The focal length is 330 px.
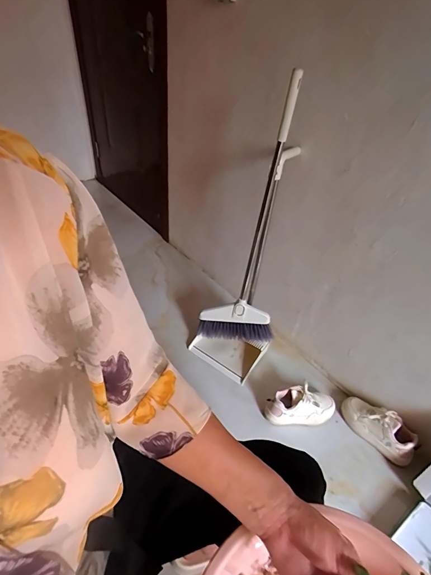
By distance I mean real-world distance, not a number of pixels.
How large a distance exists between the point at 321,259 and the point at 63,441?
1060 millimetres

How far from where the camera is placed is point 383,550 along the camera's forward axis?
16.60 inches

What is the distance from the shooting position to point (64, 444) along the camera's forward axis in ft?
0.721

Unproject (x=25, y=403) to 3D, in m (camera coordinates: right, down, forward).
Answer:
(-0.119, 0.072, 0.200)

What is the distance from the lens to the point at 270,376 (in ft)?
4.340

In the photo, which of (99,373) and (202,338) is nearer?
(99,373)

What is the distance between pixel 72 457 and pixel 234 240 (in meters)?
1.377

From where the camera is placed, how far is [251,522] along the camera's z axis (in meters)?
0.356

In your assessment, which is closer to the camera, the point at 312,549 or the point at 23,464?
the point at 23,464

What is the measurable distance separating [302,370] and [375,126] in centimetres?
87.8

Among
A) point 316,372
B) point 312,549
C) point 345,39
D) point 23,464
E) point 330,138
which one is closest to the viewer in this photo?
point 23,464

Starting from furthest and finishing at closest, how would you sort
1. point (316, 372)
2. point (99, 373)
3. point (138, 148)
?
point (138, 148), point (316, 372), point (99, 373)

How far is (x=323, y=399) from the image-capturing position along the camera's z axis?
3.675 feet

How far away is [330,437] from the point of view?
1.138 metres

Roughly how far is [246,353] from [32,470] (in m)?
1.144

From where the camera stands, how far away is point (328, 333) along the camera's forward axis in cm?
120.9

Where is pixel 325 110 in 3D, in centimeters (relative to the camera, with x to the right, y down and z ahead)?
(30.3, -48.8, 91.1)

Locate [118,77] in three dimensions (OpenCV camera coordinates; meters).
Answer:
(-0.454, -0.983, 1.532)

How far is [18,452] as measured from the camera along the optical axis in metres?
0.196

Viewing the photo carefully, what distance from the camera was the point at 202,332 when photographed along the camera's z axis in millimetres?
1335

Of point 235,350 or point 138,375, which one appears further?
point 235,350

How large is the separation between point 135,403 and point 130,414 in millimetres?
13

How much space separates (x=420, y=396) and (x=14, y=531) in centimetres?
109.0
